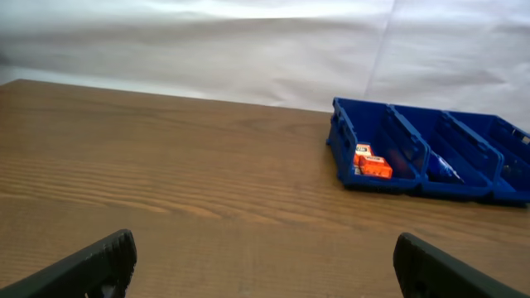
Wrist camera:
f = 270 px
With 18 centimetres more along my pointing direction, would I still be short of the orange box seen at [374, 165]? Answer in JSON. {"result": true}
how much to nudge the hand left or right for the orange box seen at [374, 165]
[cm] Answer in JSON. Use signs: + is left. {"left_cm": -14.4}
